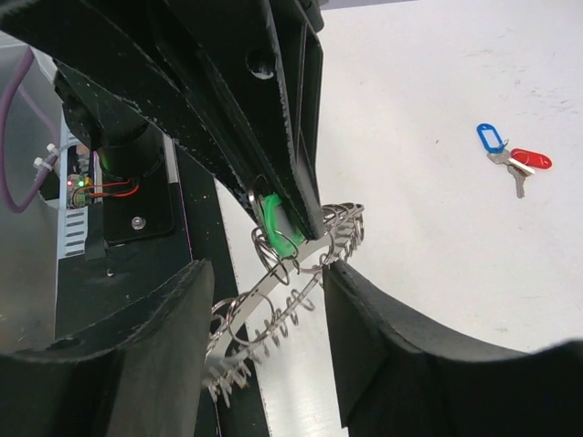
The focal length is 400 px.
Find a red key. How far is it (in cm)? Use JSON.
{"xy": [533, 158], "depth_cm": 46.3}
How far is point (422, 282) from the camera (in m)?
0.38
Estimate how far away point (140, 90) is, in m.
0.11
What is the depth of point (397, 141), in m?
0.48
